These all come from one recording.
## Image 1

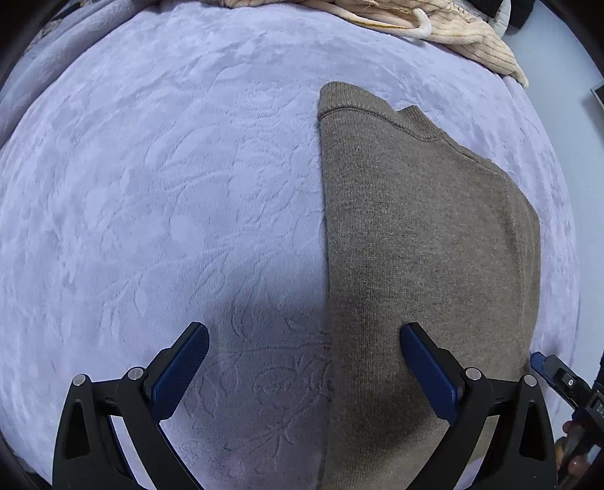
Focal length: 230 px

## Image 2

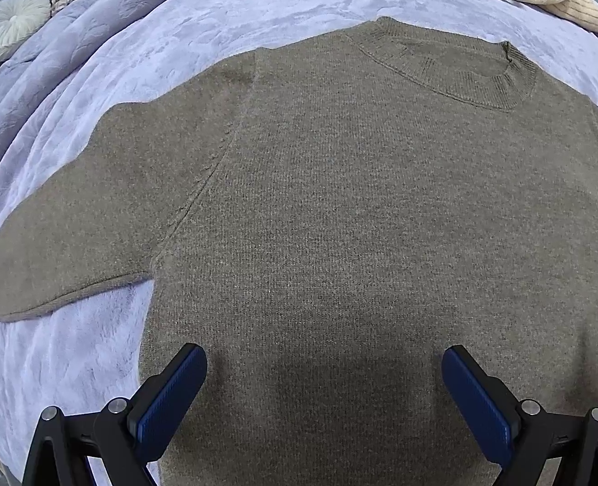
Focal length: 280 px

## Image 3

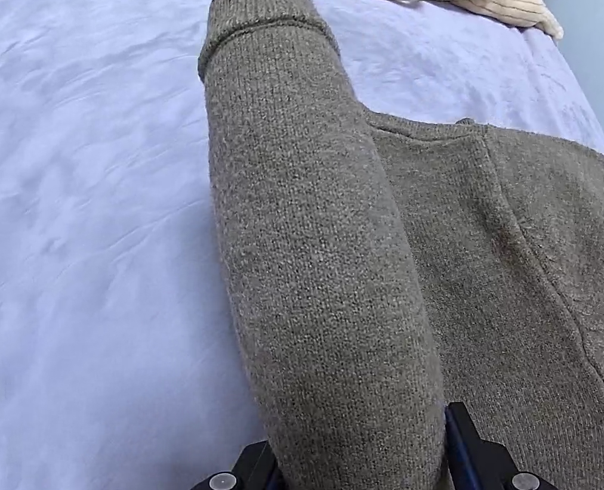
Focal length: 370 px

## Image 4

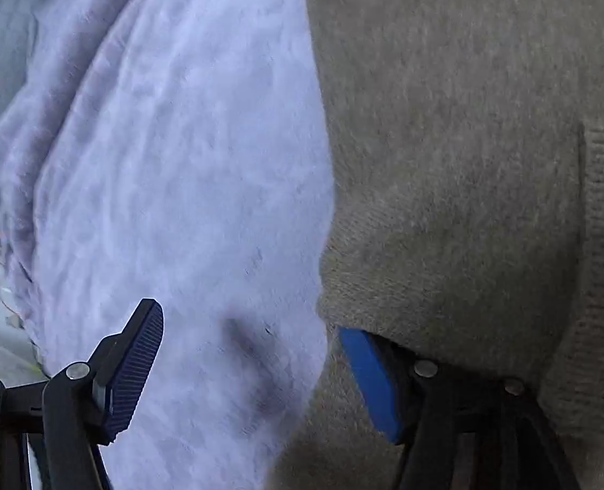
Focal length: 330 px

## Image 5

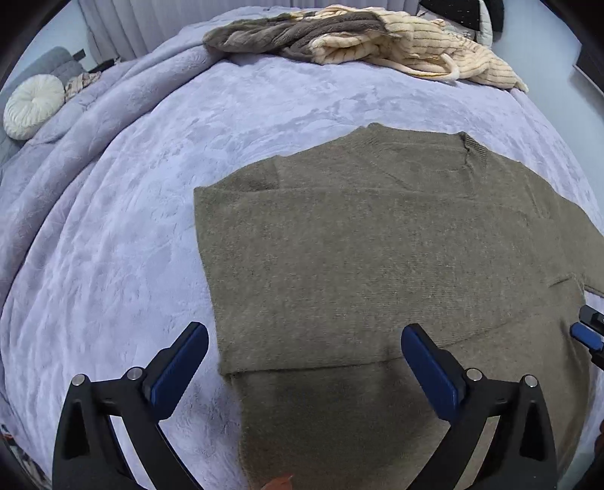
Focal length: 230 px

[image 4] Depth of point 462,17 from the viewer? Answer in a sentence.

The depth is 3.3 inches.

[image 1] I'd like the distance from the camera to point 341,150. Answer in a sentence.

It's roughly 5.2 inches from the lens.

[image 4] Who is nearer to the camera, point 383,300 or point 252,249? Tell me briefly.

Should be point 383,300.

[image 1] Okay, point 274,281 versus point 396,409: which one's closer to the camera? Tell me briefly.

Going with point 396,409.

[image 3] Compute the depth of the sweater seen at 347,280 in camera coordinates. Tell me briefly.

Somewhere near 3.3 inches.

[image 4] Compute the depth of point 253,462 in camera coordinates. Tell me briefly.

Close to 5.6 inches.

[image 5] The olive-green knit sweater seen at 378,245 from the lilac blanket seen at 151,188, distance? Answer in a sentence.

I get 9.8 inches.

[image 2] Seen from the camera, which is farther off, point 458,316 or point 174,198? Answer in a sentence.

Point 174,198 is farther.

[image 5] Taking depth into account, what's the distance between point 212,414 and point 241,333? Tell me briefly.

Roughly 2.9 inches in a straight line.

